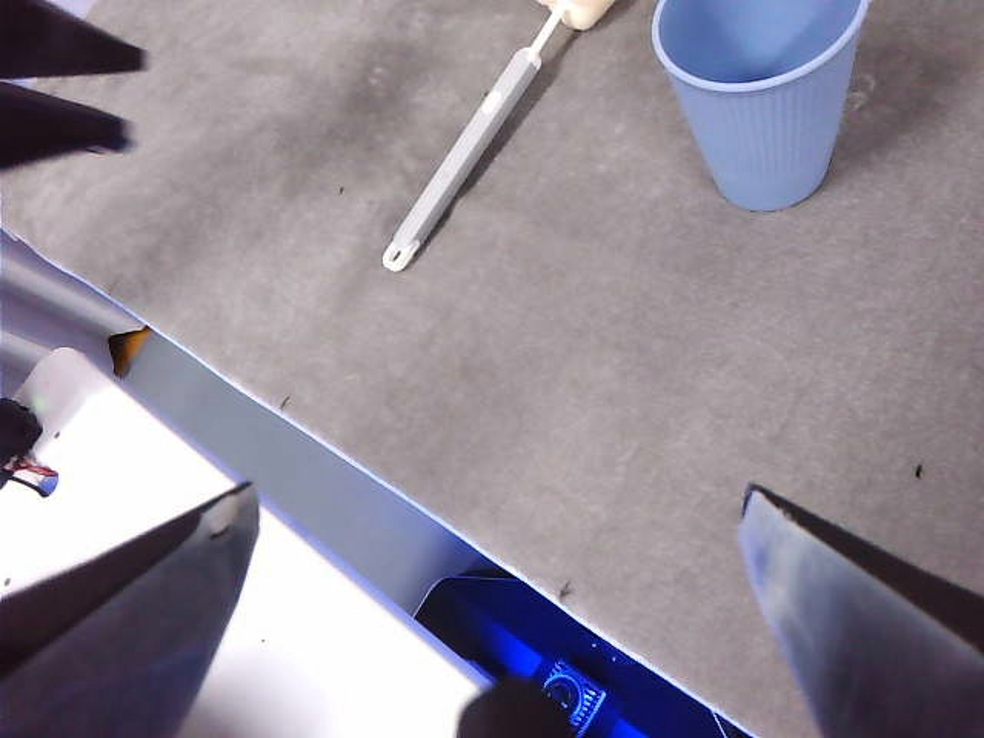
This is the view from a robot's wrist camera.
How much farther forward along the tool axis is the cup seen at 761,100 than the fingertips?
177mm
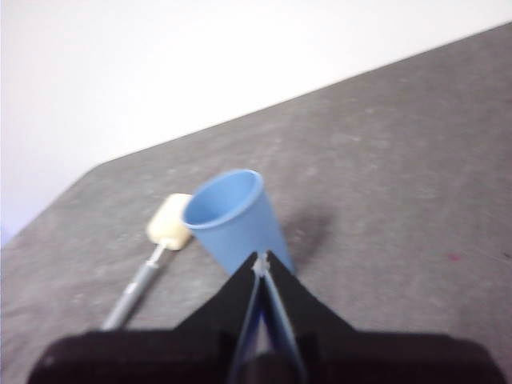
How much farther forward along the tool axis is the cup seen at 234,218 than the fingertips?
148mm
